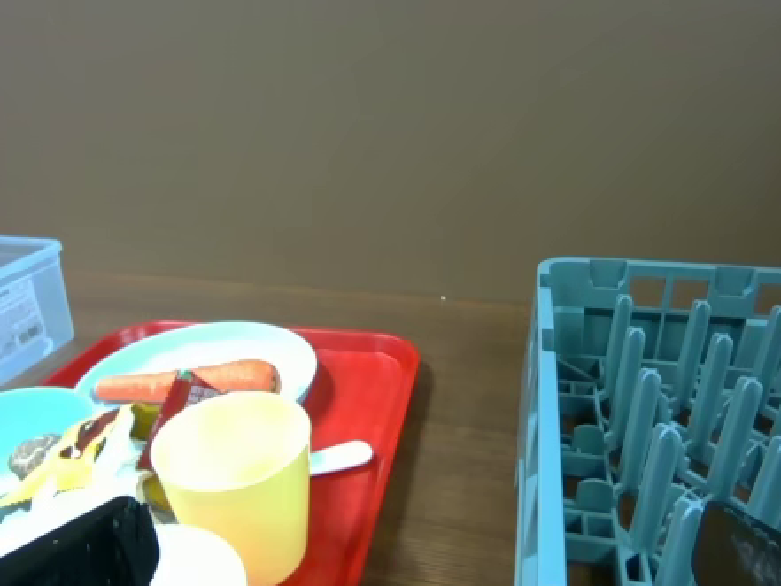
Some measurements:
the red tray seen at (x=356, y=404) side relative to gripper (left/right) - Left
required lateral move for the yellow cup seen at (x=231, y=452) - Left
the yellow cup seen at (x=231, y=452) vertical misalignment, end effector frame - Down: 13 cm
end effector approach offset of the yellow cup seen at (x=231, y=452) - 18 cm
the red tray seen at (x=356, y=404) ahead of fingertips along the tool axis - 31 cm
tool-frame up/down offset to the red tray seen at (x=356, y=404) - Down: 18 cm
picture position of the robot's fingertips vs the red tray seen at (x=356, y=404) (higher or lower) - Lower
